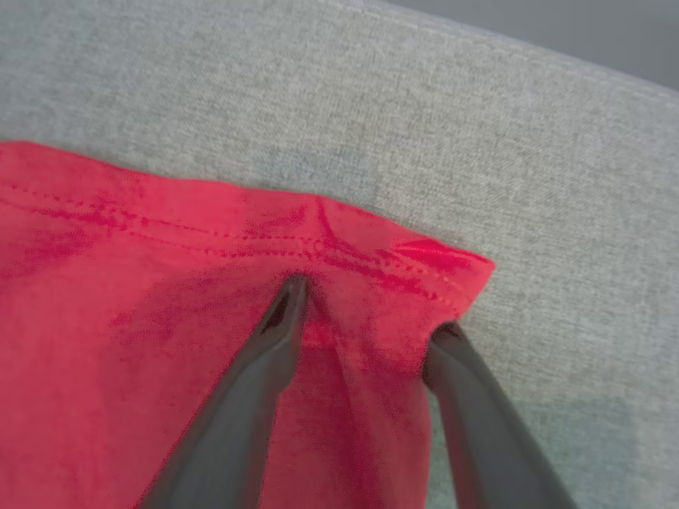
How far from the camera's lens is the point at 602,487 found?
0.087 metres

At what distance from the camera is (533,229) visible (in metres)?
0.098

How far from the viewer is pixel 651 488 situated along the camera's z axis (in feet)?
0.284

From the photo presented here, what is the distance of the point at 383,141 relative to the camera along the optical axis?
109mm

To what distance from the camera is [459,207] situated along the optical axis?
0.338 ft

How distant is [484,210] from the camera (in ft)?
0.334
